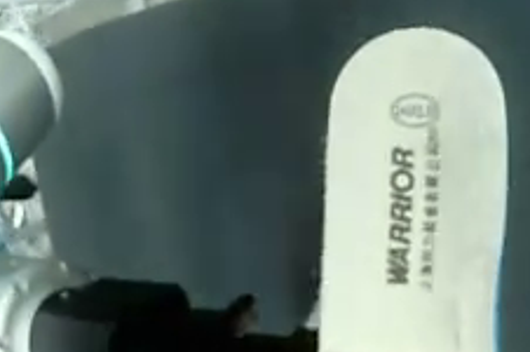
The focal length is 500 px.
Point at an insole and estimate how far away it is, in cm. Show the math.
Pixel: (418, 266)
Opposite edges: (319, 299), (495, 298)
Span in pixels = √((495 − 319)² + (299 − 298)²) = 176 px
Physical span ≈ 6.9 cm
Distance = focal length × physical span ÷ span in pixels = 500 × 6.9 ÷ 176 = 19.6 cm
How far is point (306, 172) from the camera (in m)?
0.382
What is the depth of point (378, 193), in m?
0.182
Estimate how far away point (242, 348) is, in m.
0.217
